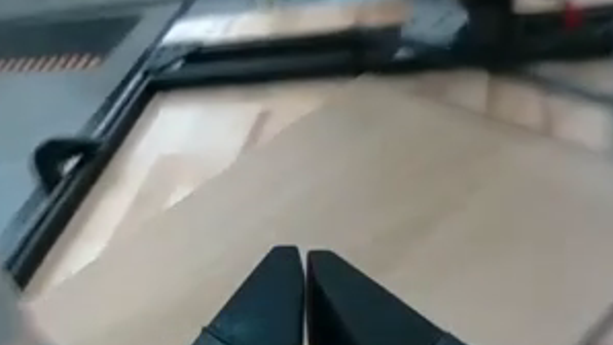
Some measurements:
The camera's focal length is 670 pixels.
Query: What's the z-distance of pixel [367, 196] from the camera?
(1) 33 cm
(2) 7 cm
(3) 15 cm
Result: 1
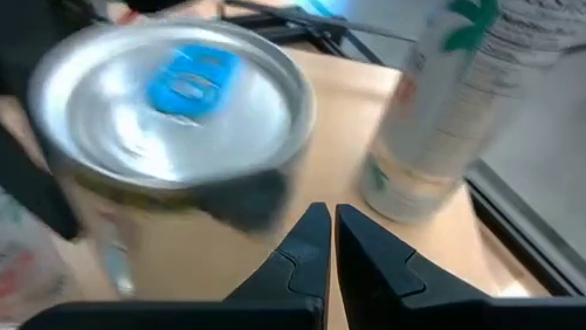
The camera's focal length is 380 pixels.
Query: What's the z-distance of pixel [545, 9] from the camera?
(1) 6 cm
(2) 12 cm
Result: 2
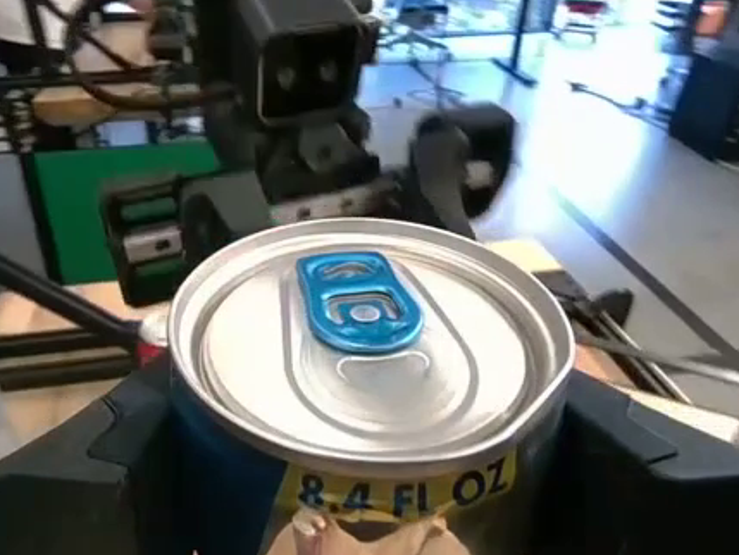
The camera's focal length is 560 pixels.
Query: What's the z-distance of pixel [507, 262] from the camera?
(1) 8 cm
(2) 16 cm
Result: 1
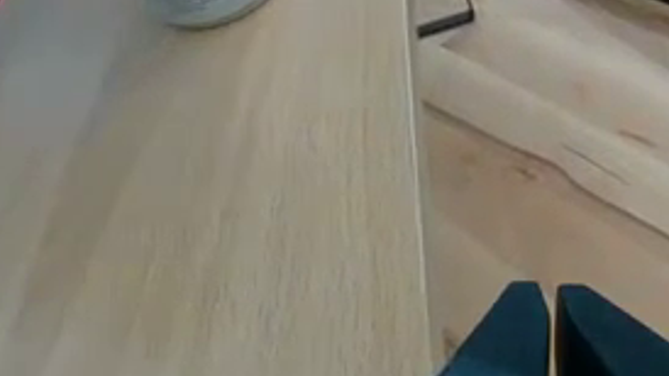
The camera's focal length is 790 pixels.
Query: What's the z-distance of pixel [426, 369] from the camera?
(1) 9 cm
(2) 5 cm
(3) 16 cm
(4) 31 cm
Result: 3
